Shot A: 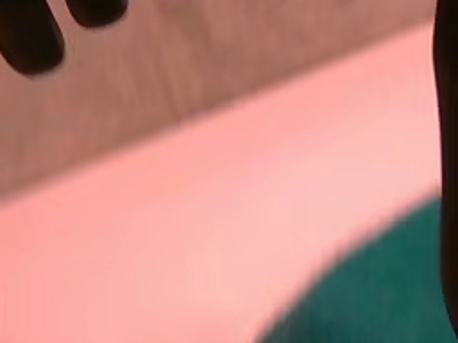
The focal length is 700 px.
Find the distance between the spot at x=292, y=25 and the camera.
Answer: Roughly 733 mm
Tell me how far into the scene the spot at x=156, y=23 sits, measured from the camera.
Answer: Roughly 680 mm
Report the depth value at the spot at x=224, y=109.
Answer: Roughly 720 mm
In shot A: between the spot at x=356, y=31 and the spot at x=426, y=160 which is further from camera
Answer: The spot at x=356, y=31
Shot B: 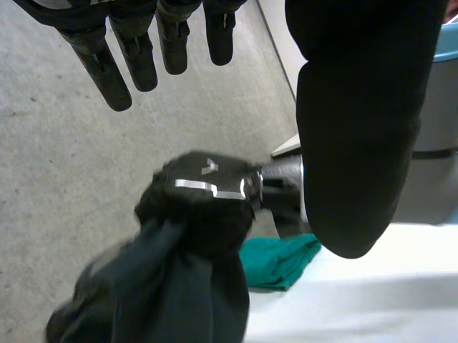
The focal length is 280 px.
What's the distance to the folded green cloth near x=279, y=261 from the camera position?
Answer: Roughly 582 mm
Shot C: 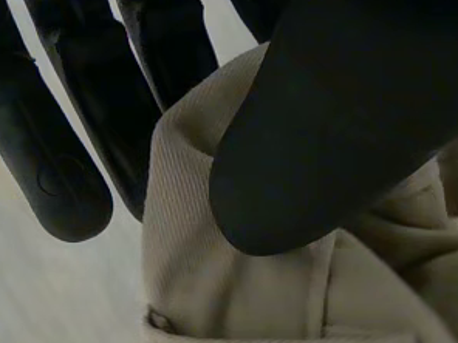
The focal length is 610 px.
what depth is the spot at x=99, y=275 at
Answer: Roughly 597 mm
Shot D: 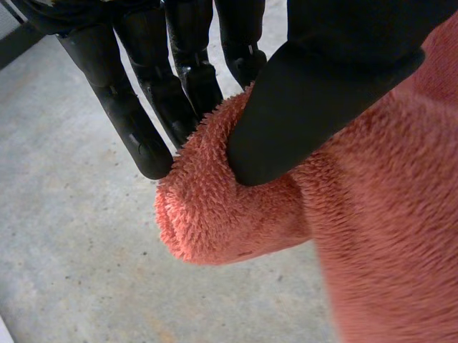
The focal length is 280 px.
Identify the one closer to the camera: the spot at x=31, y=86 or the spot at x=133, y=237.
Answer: The spot at x=133, y=237
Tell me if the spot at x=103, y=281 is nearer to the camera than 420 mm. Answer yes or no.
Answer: No
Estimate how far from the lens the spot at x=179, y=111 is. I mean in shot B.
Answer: Roughly 1118 mm
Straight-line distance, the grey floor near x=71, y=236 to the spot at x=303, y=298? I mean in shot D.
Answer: Roughly 538 mm
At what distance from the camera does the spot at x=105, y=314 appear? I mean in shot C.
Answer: Roughly 592 mm
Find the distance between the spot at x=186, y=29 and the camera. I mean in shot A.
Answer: Roughly 692 mm
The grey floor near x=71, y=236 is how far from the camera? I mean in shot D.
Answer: Roughly 664 mm
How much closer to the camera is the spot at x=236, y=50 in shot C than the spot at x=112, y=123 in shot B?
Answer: 181 mm
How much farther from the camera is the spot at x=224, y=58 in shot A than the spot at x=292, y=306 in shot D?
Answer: 221 mm
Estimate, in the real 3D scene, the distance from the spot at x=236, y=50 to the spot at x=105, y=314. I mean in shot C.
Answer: Roughly 301 mm
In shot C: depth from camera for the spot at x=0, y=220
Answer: Roughly 594 mm
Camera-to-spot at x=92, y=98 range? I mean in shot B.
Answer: Roughly 793 mm
